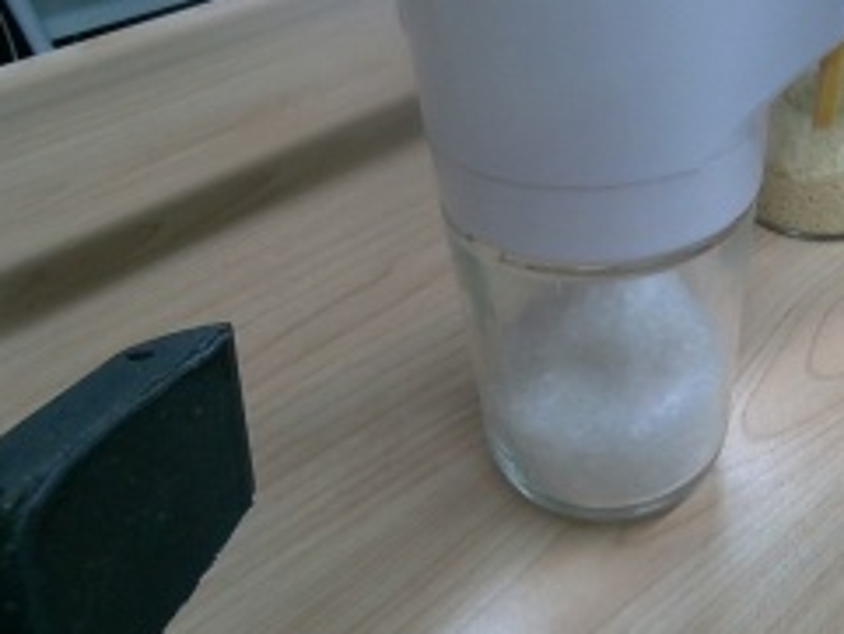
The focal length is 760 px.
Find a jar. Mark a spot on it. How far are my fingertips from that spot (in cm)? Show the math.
Where the fingertips would meet: at (601, 360), depth ≈ 11.4 cm
Jar: at (604, 341), depth ≈ 13.9 cm
Ahead = object depth - fingertip depth = 13.9 - 11.4 = 2.5 cm
Right of the fingertips ≈ 0.3 cm
Down from the fingertips ≈ -0.2 cm
Distance = √(ahead² + right² + down²) = √(2.5² + 0.3² + (-0.2)²) = 2.5 cm
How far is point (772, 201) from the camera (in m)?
0.257
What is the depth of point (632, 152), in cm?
11.1
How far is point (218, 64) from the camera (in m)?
0.408
